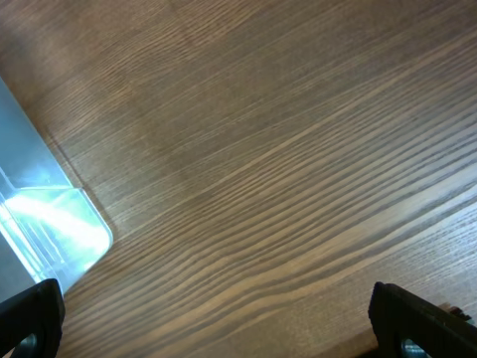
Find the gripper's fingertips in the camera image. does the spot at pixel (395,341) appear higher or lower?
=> lower
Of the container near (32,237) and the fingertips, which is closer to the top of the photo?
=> the container near (32,237)
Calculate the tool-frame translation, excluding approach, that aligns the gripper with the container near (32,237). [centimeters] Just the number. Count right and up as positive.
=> [-13.5, -5.9]
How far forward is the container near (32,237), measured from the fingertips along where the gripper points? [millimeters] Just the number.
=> 114
